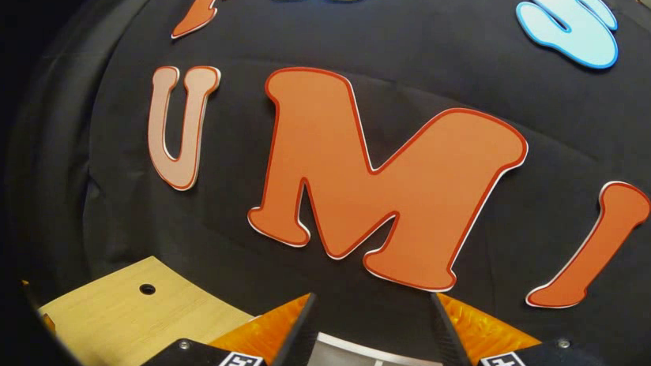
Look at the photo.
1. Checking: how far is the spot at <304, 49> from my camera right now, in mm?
Roughly 308 millimetres.
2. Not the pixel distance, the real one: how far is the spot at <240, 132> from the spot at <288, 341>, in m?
Straight line: 0.354 metres.
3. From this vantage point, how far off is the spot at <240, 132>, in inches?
Looks like 15.0 inches.
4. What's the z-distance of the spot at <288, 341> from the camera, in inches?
Estimated at 3.6 inches.
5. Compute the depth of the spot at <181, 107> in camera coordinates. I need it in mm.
Roughly 432 millimetres.
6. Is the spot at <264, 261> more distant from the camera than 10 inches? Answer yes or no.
Yes.
